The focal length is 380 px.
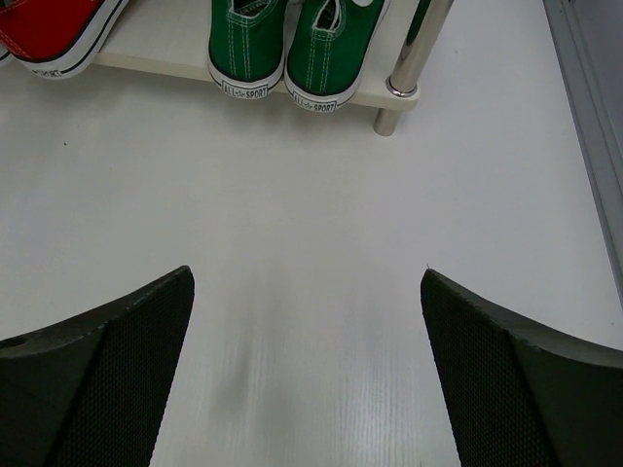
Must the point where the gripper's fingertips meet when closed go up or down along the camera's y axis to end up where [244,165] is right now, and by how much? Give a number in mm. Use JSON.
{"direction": "up", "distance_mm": 85}

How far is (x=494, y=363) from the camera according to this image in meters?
0.090

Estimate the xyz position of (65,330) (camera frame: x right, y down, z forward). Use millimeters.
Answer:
(-56, 22, 86)

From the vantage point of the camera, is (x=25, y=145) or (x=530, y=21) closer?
(x=25, y=145)

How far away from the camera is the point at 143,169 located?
368 millimetres

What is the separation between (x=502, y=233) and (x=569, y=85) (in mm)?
257

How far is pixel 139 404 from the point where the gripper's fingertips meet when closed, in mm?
70

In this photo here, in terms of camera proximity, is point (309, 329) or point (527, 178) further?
point (527, 178)

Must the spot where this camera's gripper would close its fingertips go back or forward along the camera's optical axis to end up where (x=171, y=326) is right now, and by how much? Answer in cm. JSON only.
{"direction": "back", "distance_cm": 2.1}

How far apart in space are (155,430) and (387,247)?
0.280 metres

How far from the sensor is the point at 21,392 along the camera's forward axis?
0.063m

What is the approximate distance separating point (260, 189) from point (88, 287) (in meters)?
0.173

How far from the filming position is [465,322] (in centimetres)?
10.7

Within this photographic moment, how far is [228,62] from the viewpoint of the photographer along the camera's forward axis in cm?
30.0

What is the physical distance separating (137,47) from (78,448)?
358 mm

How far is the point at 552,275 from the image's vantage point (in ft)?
1.220

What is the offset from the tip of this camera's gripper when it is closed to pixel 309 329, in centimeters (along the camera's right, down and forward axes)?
(-0.1, 6.4, 17.6)

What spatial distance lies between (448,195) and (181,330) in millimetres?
327

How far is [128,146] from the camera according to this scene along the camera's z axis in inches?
14.79

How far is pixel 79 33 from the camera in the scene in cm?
32.8

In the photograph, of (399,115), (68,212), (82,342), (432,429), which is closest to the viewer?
(82,342)

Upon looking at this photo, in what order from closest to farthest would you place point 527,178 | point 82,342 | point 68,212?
point 82,342
point 68,212
point 527,178

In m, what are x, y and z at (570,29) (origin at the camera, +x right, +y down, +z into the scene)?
(0.367, -0.290, 0.537)

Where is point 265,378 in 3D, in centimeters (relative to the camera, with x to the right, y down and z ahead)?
(-3.8, 11.8, 30.6)

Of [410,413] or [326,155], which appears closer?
[410,413]

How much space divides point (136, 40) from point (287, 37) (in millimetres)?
141

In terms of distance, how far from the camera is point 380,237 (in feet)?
1.204
